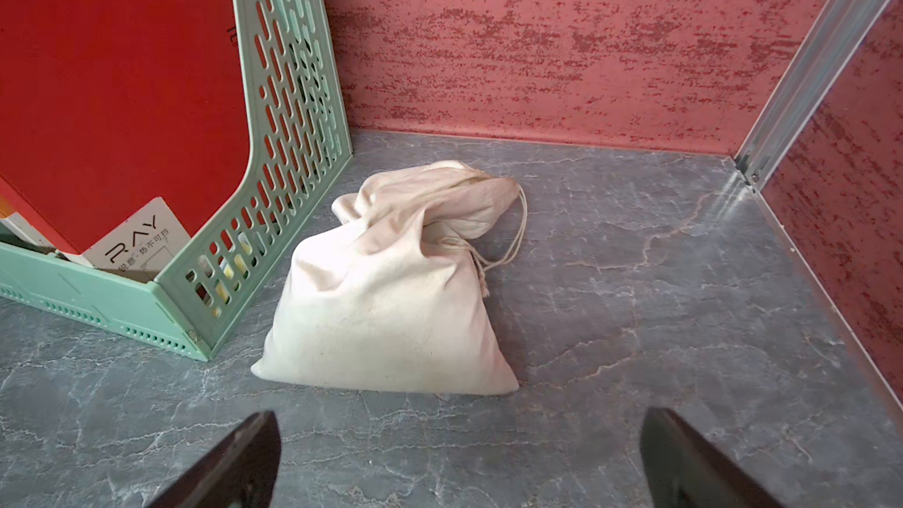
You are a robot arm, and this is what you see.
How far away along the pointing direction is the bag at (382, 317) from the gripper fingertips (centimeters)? 11.1 centimetres
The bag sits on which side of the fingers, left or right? left
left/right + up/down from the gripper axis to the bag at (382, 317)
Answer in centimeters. 4.3 centimetres left, 6.1 centimetres down
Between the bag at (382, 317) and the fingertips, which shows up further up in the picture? the bag at (382, 317)
